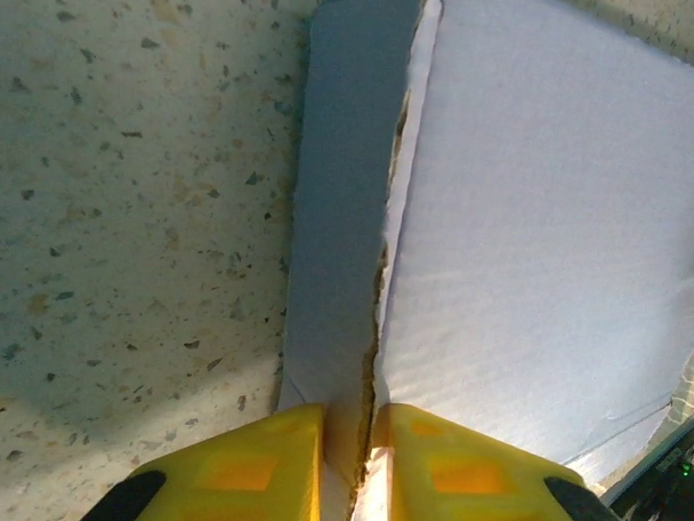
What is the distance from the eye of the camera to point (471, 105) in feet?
0.255

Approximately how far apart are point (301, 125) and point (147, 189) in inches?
1.33

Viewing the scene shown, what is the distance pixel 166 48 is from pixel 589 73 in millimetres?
85

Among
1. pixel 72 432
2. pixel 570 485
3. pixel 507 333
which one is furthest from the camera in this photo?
pixel 507 333

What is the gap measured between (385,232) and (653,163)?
10.0 cm

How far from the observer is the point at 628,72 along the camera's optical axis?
104mm

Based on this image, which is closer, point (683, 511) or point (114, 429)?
point (114, 429)

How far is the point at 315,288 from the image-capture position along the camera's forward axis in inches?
3.60

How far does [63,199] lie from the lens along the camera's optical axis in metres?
0.073

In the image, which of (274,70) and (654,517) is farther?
(654,517)

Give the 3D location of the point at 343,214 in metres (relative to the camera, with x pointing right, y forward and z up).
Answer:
(-0.001, 0.082, 0.008)

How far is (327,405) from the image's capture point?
0.091 metres

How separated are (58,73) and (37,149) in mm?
12

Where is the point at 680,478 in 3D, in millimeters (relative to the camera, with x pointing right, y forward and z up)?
(302, 395, -197)

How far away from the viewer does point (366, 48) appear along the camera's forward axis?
7.3 centimetres

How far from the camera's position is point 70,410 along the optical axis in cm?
8.4

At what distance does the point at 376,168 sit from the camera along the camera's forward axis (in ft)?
0.242

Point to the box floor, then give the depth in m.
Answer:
(541, 221), 0.103 m
